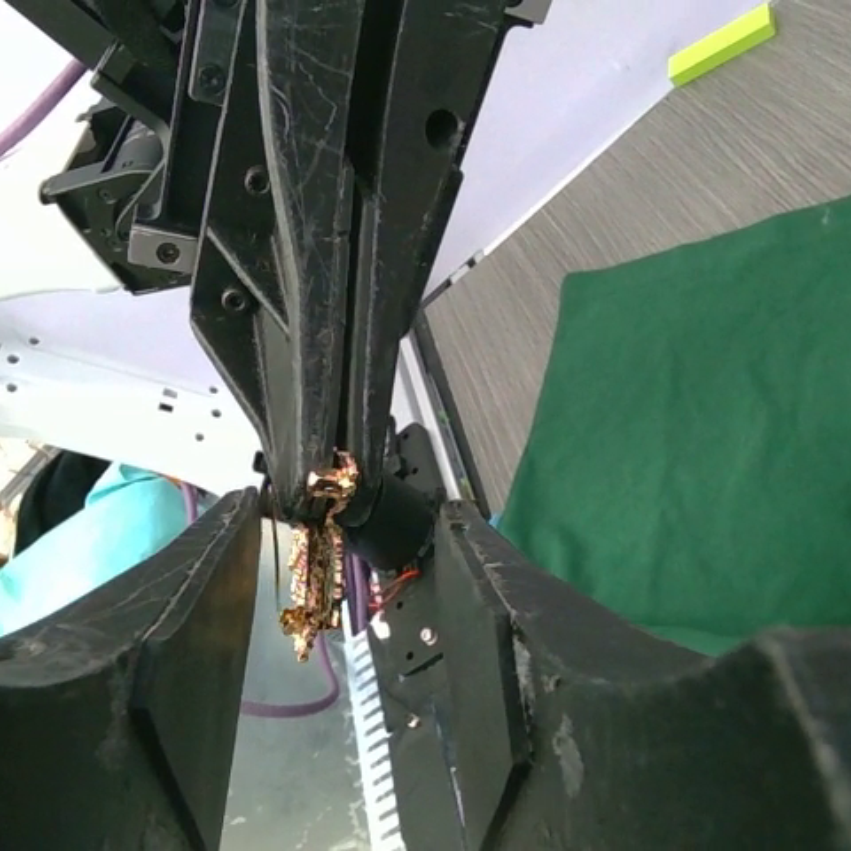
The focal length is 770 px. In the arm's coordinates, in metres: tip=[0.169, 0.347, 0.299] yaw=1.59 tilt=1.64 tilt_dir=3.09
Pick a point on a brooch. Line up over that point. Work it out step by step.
Brooch: at (318, 569)
Where the gripper would land: (343, 514)
Gap right in the picture ≈ -0.004 m
Gap up in the picture ≈ -0.012 m
Picture right, in the arm's axes = (cos(yaw), sin(yaw)) = (cos(1.59), sin(1.59)) = (-0.019, 1.000)
Picture up, in the arm's axes = (-sin(yaw), cos(yaw)) = (-1.000, -0.019)
Move = gap right · picture right + gap up · picture up = -0.004 · (-0.019, 1.000) + (-0.012) · (-1.000, -0.019) = (0.012, -0.004) m
Target = tip + move = (0.169, 0.347) + (0.012, -0.004) = (0.181, 0.343) m
Distance to move = √(0.012² + (-0.004)²) = 0.013 m
Lined up before the move (within 0.02 m)? 0.013 < 0.02, so yes
